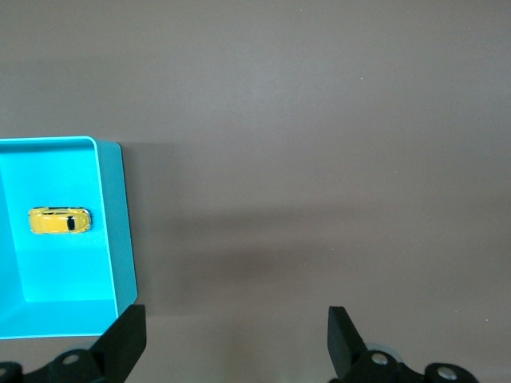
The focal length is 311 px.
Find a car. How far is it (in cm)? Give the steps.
Location: (59, 221)
Edges: (60, 208), (60, 233)
Size in pixels = 233 − 208 = 25 px
Actual size ≈ 4.6 cm
Depth = focal length × actual size ÷ size in pixels = 311 × 4.6 ÷ 25 = 57.2 cm
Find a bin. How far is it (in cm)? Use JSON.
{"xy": [112, 231], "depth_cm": 49.7}
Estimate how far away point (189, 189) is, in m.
0.563
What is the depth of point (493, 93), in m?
0.530
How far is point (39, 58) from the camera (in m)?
0.521
